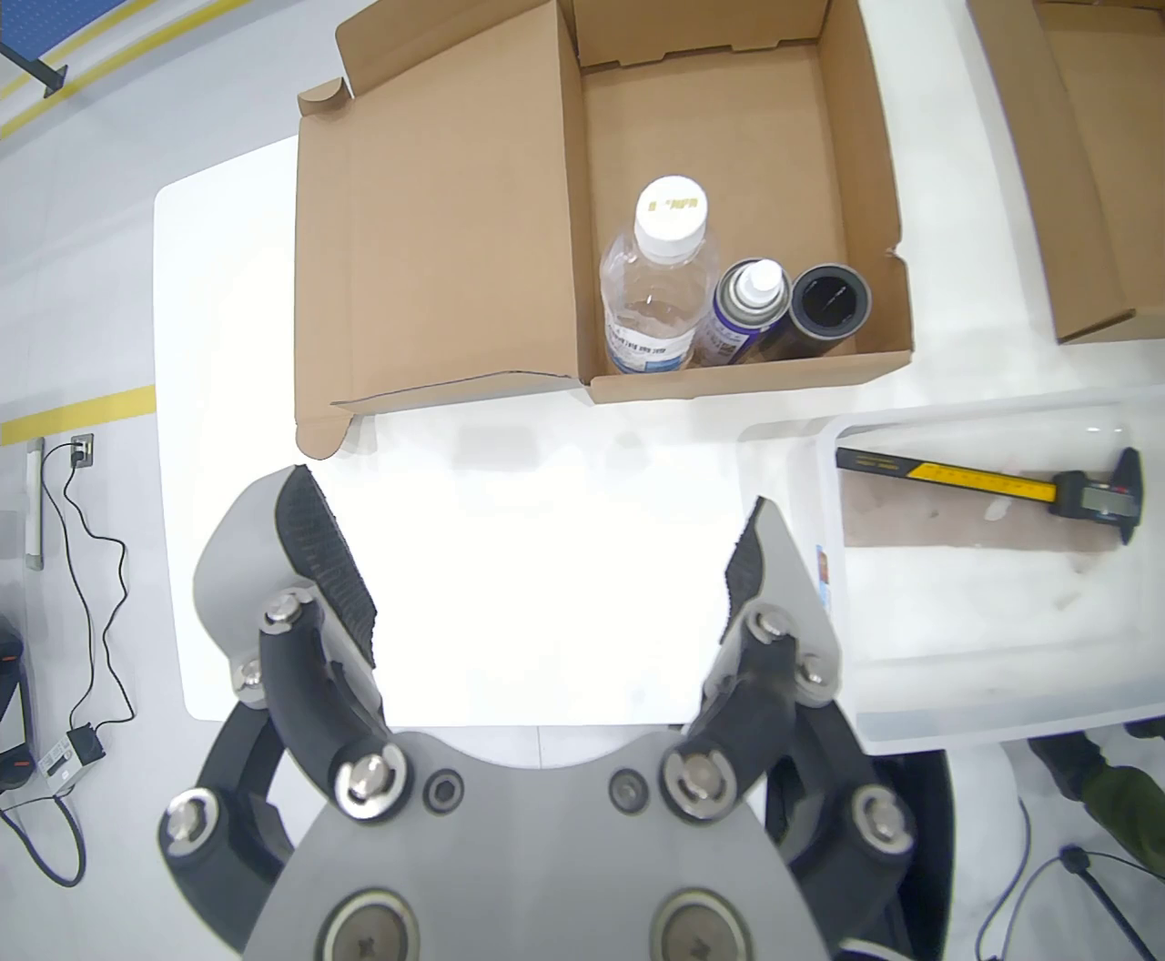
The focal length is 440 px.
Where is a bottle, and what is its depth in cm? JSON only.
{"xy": [657, 271], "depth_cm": 21.1}
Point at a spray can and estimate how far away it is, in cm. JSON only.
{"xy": [750, 301], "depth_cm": 24.8}
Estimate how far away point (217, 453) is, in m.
0.44
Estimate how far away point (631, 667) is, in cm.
36.2
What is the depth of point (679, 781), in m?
0.06
